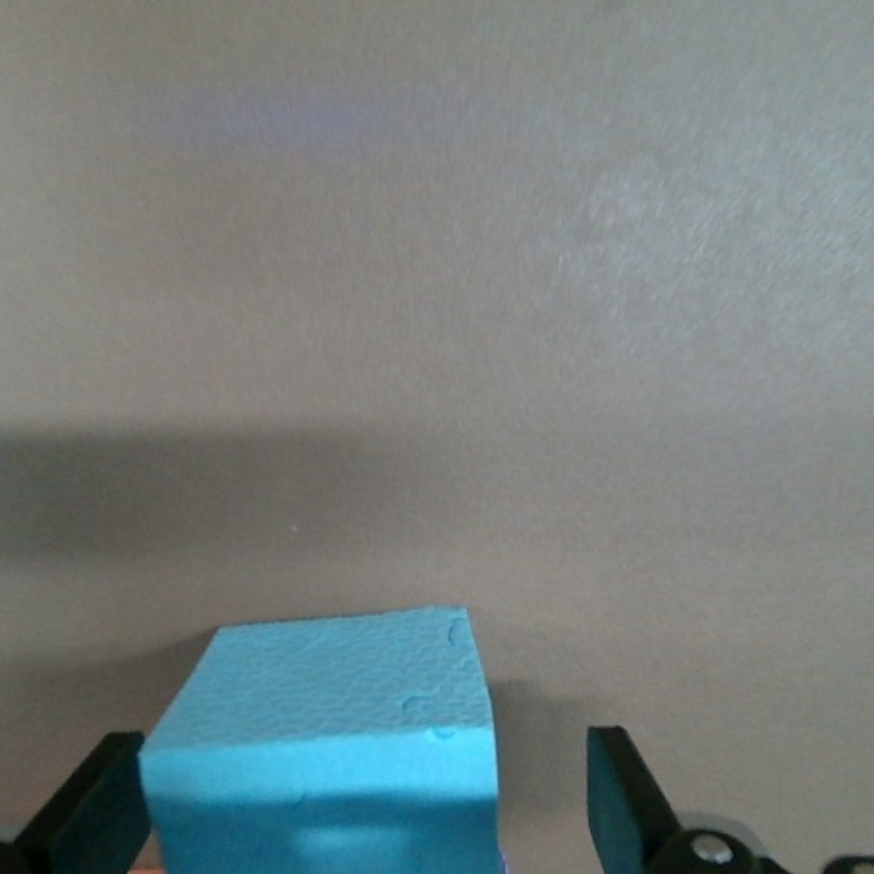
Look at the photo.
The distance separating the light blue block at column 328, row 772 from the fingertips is 4.4 centimetres.
